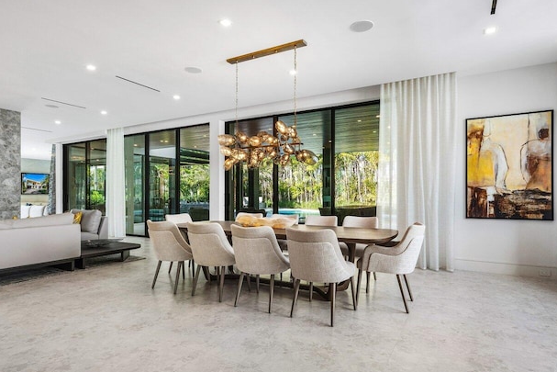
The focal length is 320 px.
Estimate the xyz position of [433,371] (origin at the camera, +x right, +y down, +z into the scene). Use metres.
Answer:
(1.00, 1.19, 2.10)

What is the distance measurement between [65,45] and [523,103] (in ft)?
19.7

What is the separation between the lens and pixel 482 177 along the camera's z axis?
4.78m

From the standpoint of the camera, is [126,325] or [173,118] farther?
[173,118]

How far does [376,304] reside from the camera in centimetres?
334

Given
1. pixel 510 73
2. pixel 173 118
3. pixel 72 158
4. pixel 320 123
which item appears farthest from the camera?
pixel 72 158

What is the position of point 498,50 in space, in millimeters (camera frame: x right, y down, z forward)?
(2701, -1655, 4000)

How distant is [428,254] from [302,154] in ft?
8.81

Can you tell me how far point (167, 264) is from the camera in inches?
207

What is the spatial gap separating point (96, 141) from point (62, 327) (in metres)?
8.23

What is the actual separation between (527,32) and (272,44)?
2.77m

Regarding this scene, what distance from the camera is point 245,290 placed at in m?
3.86

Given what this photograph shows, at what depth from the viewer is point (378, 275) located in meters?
4.53

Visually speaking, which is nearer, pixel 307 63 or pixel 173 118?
pixel 307 63

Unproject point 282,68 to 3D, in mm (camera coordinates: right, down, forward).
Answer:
(50, -1639, 4527)

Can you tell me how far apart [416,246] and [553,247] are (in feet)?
8.64

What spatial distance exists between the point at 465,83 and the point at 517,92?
2.20 ft

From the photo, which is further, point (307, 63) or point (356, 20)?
point (307, 63)

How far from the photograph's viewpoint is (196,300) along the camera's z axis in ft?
11.3

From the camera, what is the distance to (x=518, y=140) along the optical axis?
4562mm

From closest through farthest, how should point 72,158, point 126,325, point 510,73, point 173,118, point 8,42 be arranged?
point 126,325 < point 8,42 < point 510,73 < point 173,118 < point 72,158

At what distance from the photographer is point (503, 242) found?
4694 mm

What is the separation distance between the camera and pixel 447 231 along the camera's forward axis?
4.86 metres
